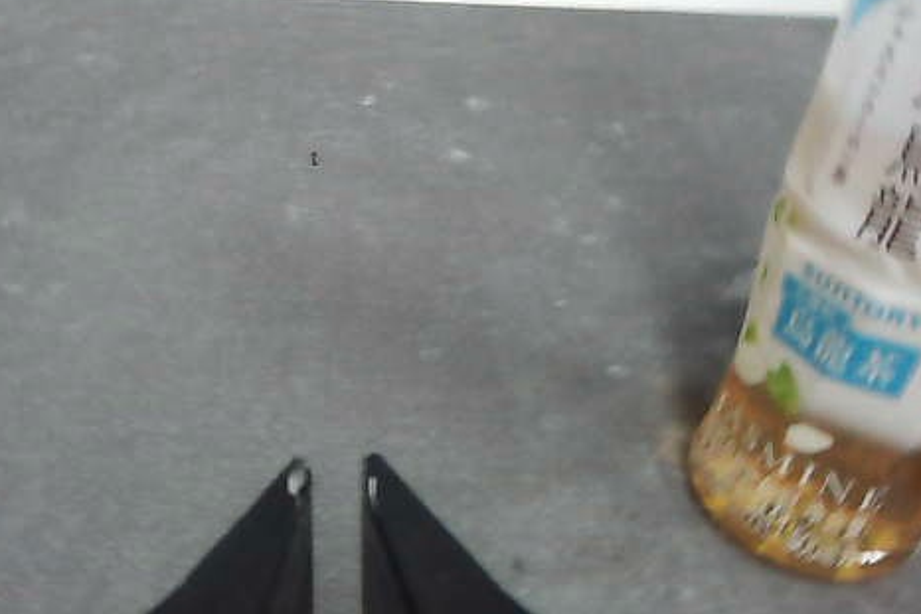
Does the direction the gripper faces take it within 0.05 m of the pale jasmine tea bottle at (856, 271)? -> no
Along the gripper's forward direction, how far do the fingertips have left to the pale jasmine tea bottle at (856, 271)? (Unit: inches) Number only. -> 3.4
